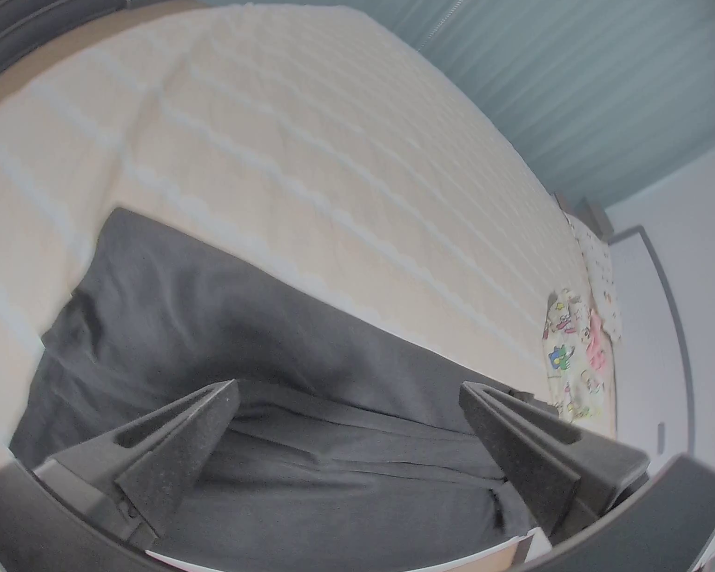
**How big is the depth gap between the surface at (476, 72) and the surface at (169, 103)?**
79.4 cm.

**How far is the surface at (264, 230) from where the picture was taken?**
18.0 cm.

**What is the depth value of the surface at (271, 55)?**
25.1 cm.

